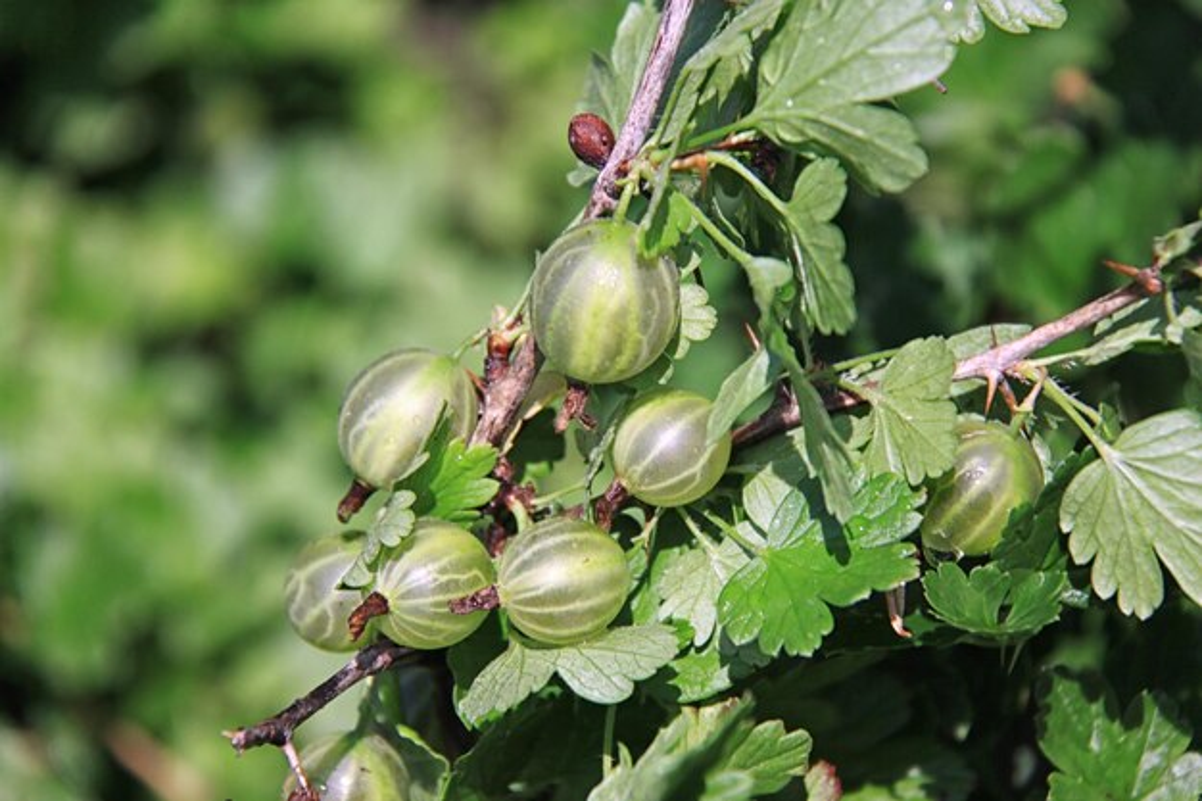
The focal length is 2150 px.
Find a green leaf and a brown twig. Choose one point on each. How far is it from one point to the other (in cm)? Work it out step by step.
Green leaf: pixel (573, 665), depth ≈ 26.7 cm
Brown twig: pixel (974, 362), depth ≈ 28.0 cm
Difference in the image plane ≈ 6.4 cm
Depth difference = 28.0 − 26.7 = 1.3 cm
Total distance = √(difference in the image plane² + depth difference²) = √(6.4² + 1.3²) = 6.5 cm
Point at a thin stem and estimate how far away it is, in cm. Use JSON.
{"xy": [1072, 413], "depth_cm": 27.2}
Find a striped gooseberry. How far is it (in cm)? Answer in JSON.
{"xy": [603, 304], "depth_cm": 26.0}
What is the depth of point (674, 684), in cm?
27.1
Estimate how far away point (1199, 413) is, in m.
0.274
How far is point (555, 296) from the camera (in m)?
0.264
